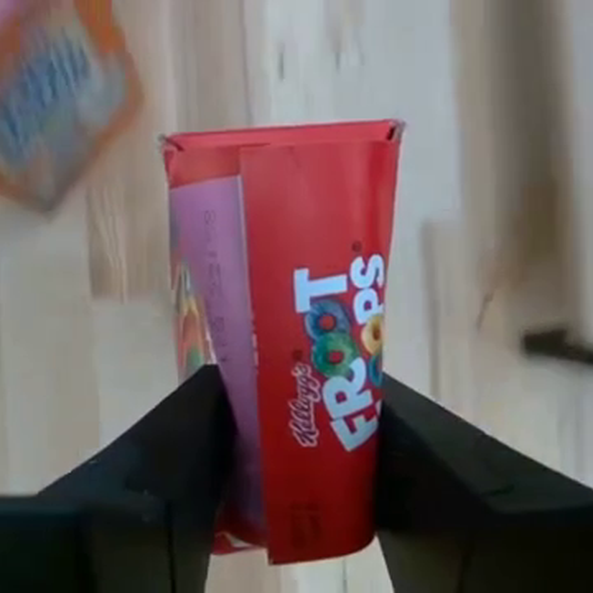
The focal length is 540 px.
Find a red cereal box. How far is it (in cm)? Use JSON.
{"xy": [280, 190], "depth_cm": 7.2}
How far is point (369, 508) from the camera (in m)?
0.084
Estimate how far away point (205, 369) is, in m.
0.093
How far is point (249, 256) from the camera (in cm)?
7.4
